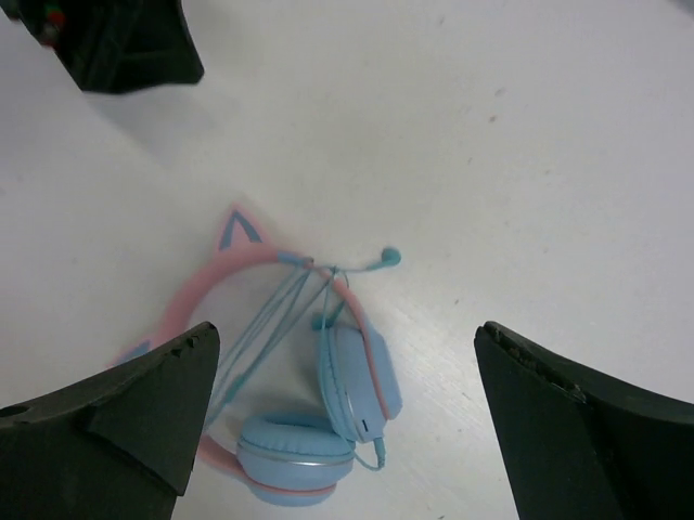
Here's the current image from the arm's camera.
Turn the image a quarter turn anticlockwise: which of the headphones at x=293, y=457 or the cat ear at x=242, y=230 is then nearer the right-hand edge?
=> the headphones
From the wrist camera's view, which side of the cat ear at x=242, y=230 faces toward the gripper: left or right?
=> right
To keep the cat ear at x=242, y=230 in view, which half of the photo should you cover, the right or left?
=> right
